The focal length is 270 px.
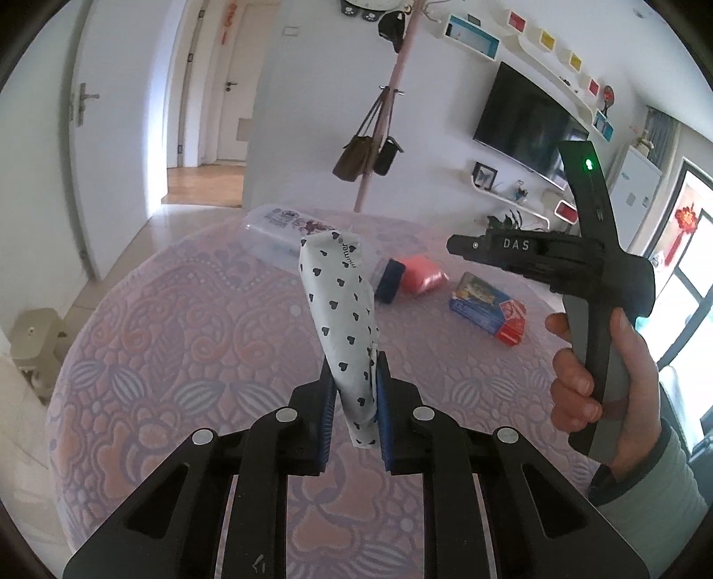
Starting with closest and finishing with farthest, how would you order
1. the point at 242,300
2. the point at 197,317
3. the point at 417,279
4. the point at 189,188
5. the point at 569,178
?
the point at 569,178, the point at 197,317, the point at 242,300, the point at 417,279, the point at 189,188

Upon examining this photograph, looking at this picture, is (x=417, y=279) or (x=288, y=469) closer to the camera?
(x=288, y=469)

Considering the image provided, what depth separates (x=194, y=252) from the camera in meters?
0.247

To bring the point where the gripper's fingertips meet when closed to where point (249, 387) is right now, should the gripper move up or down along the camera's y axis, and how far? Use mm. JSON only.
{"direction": "down", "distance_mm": 26}

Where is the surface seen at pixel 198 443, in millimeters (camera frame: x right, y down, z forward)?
(-44, 41, 59)

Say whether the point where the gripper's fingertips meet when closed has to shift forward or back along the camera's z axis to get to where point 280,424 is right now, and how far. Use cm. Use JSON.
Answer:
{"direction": "back", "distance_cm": 6.0}

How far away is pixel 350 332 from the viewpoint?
0.334ft

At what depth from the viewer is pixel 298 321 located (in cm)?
21.7

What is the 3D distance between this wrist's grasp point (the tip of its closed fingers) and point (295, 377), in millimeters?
68

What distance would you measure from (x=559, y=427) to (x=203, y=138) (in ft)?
11.080

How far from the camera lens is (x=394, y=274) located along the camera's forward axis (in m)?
0.239

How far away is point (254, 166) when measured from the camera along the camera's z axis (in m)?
1.472

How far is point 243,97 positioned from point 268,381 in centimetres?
314.8

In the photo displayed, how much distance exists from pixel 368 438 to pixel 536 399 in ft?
0.663

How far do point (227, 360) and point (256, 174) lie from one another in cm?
164.0

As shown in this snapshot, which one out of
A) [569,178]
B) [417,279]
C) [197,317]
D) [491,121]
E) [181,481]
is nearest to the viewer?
[181,481]

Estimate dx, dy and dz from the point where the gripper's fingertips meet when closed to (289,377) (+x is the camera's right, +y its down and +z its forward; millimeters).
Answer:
(-46, 21, 49)

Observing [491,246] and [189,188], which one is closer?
[491,246]

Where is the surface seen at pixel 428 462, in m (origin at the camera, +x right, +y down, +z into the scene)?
(0.019, 0.044, 0.061)

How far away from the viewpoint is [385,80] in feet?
3.937

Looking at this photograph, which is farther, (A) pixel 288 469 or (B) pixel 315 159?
(B) pixel 315 159

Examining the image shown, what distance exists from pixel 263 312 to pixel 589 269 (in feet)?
0.770

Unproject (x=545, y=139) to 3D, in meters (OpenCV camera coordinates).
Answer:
(1.409, -1.158, 1.430)

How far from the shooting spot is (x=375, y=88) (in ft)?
4.037

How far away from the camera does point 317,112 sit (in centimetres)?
130.2

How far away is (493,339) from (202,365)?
0.267m

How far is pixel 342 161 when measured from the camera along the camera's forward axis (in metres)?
1.269
